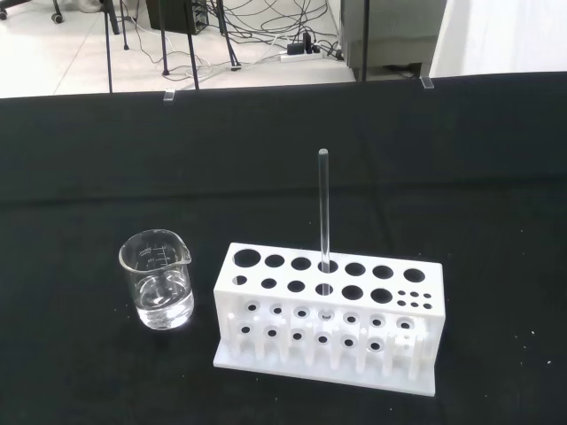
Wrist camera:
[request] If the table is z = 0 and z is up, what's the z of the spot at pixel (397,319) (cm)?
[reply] 7.2 cm
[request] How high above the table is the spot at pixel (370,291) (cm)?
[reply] 8.9 cm
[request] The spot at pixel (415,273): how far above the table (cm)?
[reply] 7.9 cm
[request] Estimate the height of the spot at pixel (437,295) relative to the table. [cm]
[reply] 8.8 cm
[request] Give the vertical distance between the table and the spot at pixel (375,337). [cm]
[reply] 4.4 cm
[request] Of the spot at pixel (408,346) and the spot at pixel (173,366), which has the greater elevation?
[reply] The spot at pixel (408,346)
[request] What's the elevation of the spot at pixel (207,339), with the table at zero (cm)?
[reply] 0.0 cm
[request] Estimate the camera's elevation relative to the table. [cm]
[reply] 49.9 cm
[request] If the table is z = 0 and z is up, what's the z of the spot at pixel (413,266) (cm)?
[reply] 8.9 cm
